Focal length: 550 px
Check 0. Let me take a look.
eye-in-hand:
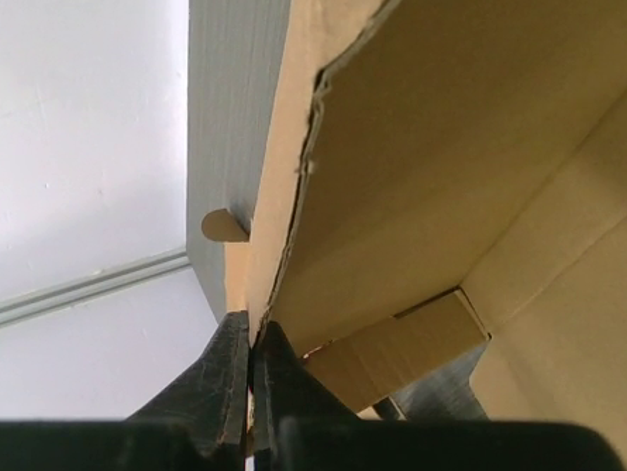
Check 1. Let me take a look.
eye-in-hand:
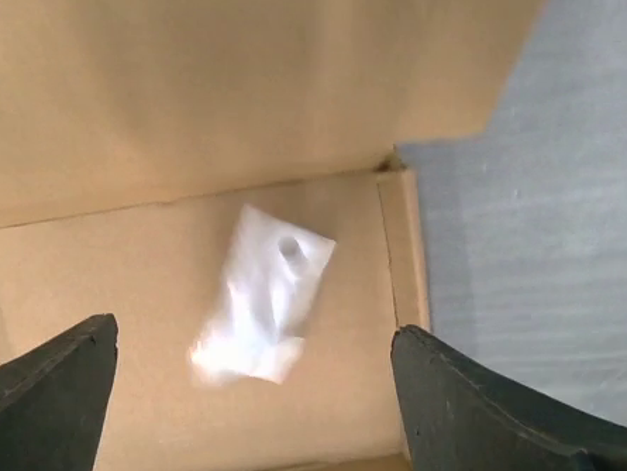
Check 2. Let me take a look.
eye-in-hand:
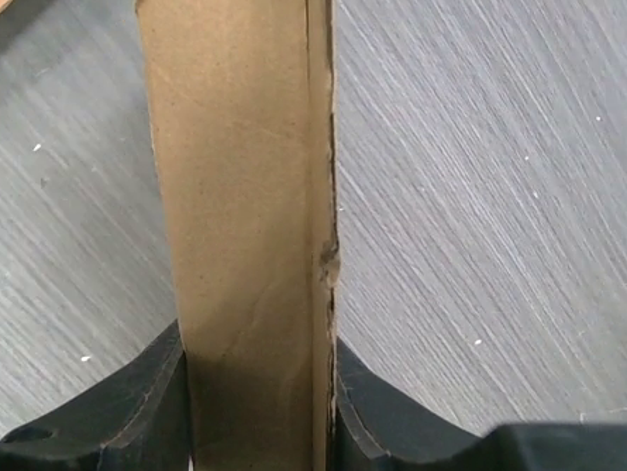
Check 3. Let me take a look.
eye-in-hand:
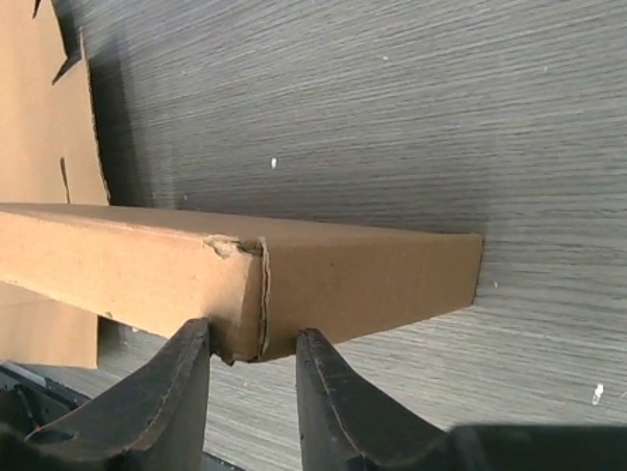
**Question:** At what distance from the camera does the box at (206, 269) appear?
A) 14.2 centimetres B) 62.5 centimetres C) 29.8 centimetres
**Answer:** A)

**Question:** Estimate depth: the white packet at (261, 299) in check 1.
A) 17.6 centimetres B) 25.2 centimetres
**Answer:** B)

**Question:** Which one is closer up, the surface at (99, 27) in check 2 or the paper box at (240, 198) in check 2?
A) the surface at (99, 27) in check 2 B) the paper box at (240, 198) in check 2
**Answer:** B)

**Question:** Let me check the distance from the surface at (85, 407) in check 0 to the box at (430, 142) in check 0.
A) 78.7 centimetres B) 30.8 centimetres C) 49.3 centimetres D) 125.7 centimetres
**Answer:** A)

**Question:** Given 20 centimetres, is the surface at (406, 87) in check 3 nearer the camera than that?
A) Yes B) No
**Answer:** B)

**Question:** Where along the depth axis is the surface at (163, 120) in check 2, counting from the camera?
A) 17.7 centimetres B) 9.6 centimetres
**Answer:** B)

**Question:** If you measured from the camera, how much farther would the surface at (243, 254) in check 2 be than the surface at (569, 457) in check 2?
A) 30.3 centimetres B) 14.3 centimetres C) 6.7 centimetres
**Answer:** C)

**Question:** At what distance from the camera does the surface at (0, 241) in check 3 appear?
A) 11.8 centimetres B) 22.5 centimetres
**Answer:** B)

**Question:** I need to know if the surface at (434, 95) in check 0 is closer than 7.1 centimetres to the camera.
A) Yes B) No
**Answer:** B)

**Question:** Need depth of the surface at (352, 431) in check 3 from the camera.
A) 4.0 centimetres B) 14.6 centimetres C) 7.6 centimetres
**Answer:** C)

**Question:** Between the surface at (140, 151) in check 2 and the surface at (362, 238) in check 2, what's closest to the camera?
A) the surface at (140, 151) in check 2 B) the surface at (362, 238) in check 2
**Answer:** A)

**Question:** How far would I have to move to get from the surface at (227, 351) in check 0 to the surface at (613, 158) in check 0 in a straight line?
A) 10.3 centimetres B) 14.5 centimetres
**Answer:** B)

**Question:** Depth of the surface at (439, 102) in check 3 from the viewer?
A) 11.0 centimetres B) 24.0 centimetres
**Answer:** B)

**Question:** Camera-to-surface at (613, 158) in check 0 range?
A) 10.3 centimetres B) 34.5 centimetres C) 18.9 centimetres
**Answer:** C)

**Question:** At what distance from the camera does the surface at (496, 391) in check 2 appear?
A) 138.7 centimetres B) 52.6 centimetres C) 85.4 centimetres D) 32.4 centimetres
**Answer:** D)

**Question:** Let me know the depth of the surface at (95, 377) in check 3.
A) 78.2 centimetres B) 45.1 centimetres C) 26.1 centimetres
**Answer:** B)

